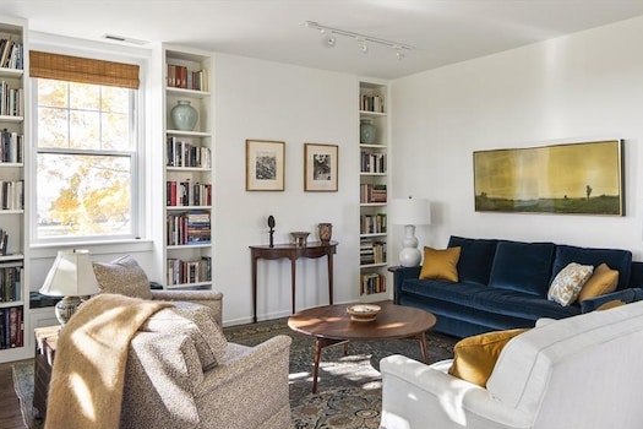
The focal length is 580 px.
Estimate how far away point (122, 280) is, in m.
3.77
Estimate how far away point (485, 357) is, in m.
2.32
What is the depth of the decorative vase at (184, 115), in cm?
538.7
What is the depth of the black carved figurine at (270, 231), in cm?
588.3
